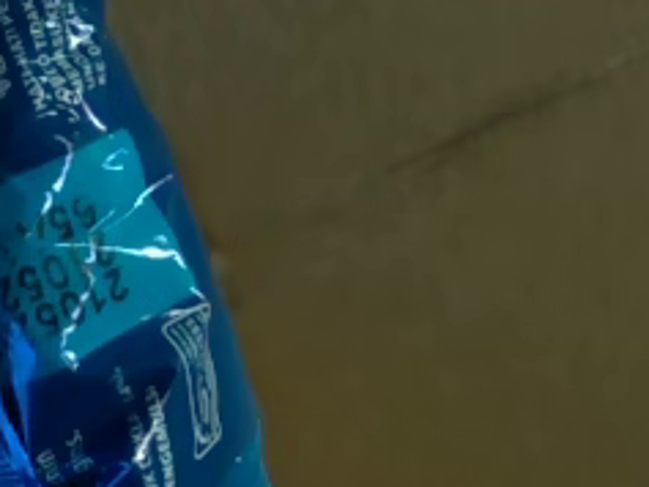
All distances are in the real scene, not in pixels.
**Question:** Find the distance between the point at column 390, row 143 and the point at column 47, row 212. Reply in plain English.
**Answer:** 11.6 centimetres

**Question:** Find the distance between the point at column 280, row 108 and the point at column 464, row 4. Reply in plain English.
**Answer:** 3.9 centimetres

**Question:** Find the distance between the point at column 36, row 31 and the point at column 266, row 258. Reply in plain English.
**Answer:** 11.9 centimetres

**Question:** how far away is the point at column 280, row 108 from the camera in this shot
Reply in plain English.
**Answer:** The camera is 18.2 centimetres from the point at column 280, row 108.

